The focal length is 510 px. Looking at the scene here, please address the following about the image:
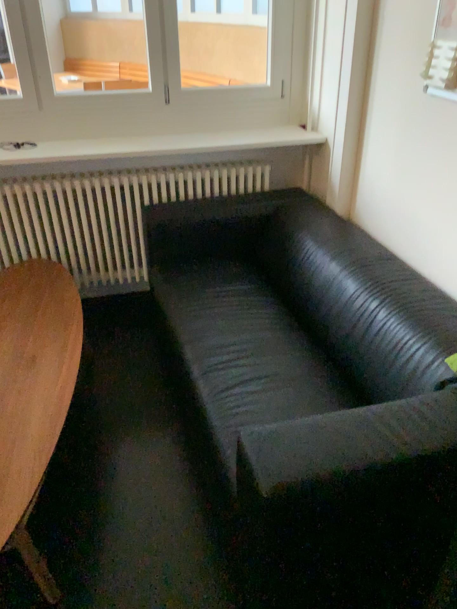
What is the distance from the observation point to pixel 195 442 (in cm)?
166

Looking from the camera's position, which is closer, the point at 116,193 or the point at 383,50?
the point at 383,50

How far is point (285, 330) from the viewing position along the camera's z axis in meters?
1.90

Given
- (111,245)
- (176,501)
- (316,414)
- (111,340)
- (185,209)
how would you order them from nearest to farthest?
(316,414)
(176,501)
(185,209)
(111,340)
(111,245)

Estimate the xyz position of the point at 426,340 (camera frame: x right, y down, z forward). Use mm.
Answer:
(582, 124, 1483)

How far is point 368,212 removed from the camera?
2.19m

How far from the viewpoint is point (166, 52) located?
251 cm

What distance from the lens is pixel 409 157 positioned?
6.01ft

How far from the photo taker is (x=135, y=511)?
172cm

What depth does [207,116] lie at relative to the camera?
2.67 m

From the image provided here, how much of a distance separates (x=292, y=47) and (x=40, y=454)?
2213 millimetres

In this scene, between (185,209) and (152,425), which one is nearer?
(152,425)

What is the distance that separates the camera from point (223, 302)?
6.78ft

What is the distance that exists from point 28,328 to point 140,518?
823mm

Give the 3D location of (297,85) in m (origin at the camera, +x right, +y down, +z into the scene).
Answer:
(0.36, -1.10, 2.62)

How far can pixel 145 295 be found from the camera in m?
2.96

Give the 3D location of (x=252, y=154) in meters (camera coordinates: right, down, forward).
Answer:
(0.14, -0.79, 2.78)

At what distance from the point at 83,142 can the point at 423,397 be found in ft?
6.59

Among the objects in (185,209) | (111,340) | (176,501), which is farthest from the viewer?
(111,340)

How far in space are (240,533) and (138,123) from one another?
203 cm

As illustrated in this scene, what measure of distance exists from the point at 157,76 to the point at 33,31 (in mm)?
593

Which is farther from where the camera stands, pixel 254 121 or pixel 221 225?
pixel 254 121

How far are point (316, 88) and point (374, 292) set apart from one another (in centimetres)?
132
